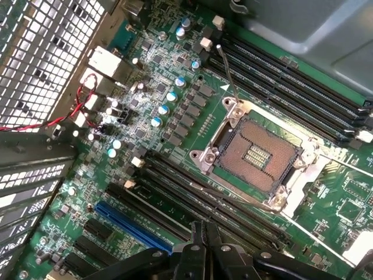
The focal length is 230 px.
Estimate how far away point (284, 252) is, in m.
0.189
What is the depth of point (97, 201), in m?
0.221
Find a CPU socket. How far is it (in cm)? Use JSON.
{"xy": [259, 159], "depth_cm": 20.3}
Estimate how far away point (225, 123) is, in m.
0.205
